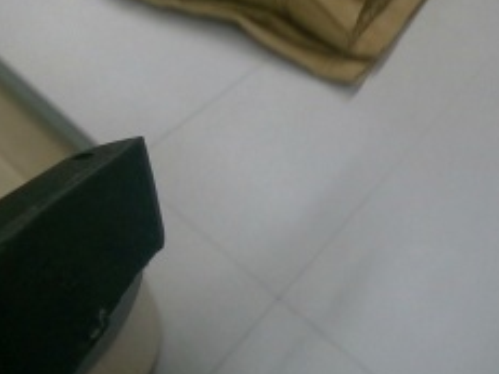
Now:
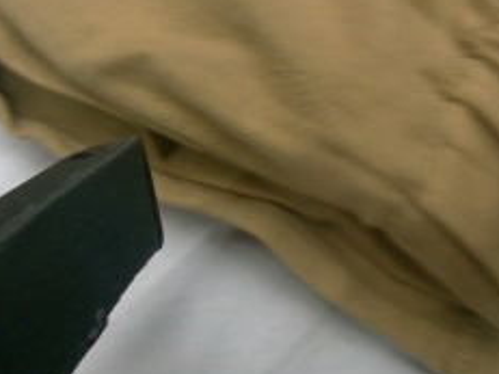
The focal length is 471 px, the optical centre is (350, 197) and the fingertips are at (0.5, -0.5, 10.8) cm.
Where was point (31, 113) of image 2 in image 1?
out of view
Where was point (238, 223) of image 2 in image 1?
[226, 17]
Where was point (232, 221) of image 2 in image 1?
[222, 13]
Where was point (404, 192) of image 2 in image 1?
out of view
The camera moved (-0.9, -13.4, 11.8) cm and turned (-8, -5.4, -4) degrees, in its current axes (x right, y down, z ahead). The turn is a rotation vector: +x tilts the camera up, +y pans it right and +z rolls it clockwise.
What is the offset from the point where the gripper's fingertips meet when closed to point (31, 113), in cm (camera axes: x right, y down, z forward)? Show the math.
In image 1: out of view, so can't triangulate
Depth by eye: about 10.6 cm
Right of the camera = (x - centre x) * depth / focal length = (31 - 350) * 10.6 / 471 = -7.2 cm
Down from the camera = (y - centre y) * depth / focal length = (113 - 197) * 10.6 / 471 = -1.9 cm
From the fingertips = (right, down, depth) - fingertips = (-7.2, -1.9, 10.6) - (0.5, -0.5, 10.8) = (-7.7, -1.4, -0.2) cm
Between the fingers? no
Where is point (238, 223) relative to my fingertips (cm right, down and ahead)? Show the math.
In image 1: (226, 17)
Lens distortion: small
With the camera's turn undone = (226, 17) rotated by (8, 5.4, 4) degrees = (282, -66)
Parallax in y = -66 - 223 = -289 px
Pixels from centre = -66 - 197 = -263 px
Depth = (focal length * move down - pixels from centre * move ahead) / parallax = (471 * (-13.4) - (-263) * 11.8) / (-289) = (-6311.4 - (-3103.4)) / (-289) = -3208 / (-289) = 11.1 cm
Right of the camera = (x - centre x) * depth / focal length = (238 - 350) * 11.1 / 471 = -2.6 cm
Down from the camera = (y - centre y) * depth / focal length = (223 - 197) * 11.1 / 471 = 0.6 cm
From the fingertips = (right, down, depth) - fingertips = (-2.6, 0.6, 11.1) - (0.5, -0.5, 10.8) = (-3.1, 1.1, 0.3) cm
Between the fingers? maybe
